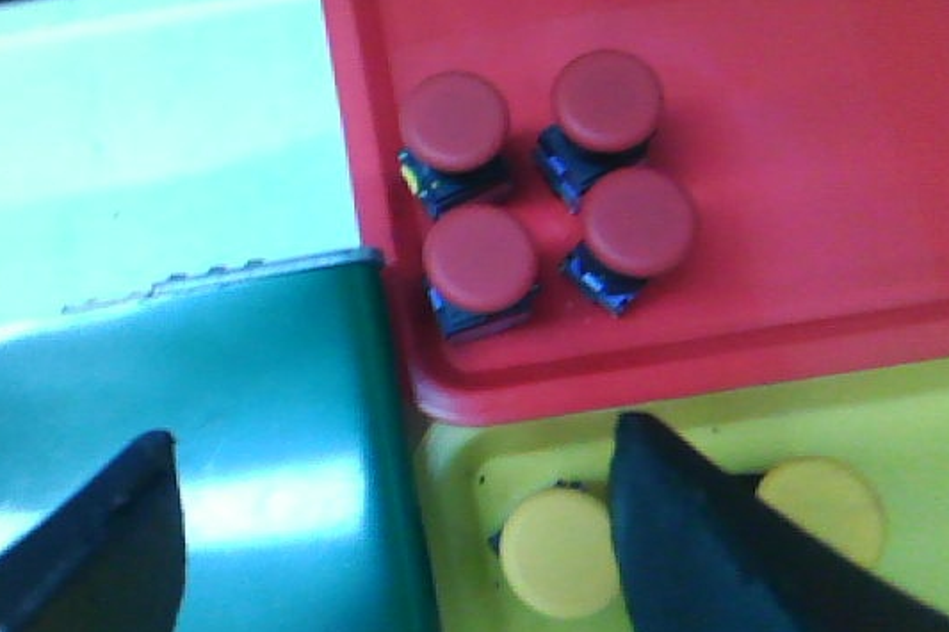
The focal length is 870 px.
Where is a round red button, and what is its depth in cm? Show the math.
Pixel: (478, 257)
Opposite edges: (441, 219), (520, 298)
Span in pixels = √((520 - 441)² + (298 - 219)²) = 112 px
Physical span ≈ 3.7 cm
Distance = focal length · physical span / span in pixels = 870 · 3.7 / 112 = 28.7 cm
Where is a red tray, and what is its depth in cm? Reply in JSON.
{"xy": [791, 2], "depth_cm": 38.7}
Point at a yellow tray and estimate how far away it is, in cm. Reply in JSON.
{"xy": [889, 422], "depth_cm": 33.9}
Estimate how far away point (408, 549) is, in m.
0.278
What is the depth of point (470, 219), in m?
0.293
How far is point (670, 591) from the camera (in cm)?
9.4
